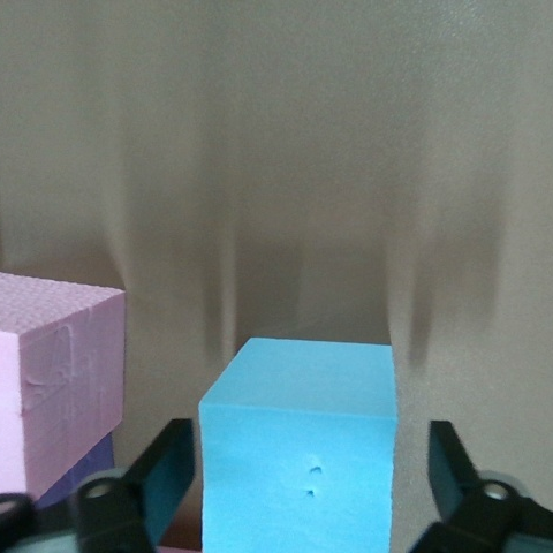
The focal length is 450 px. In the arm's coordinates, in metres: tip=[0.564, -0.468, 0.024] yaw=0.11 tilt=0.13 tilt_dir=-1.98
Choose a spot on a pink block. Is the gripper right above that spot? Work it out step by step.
Pink block: at (44, 339)
Where the gripper would land: (310, 450)
Error right in the image ≈ -0.083 m
Error up in the image ≈ 0.048 m
Image right, in the arm's axes = (cos(yaw), sin(yaw)) = (cos(0.11), sin(0.11)) = (0.994, 0.110)
Image up, in the arm's axes = (-sin(yaw), cos(yaw)) = (-0.110, 0.994)
Move = error right * image right + error up * image up = -0.083 * (0.994, 0.110) + 0.048 * (-0.110, 0.994) = (-0.088, 0.039) m
New position = tip + move = (0.564, -0.468) + (-0.088, 0.039) = (0.476, -0.429) m
Length of the move = sqrt((-0.088)^2 + 0.039^2) = 0.096 m
Lined up (within 0.02 m)? 0.096 >= 0.02, so no
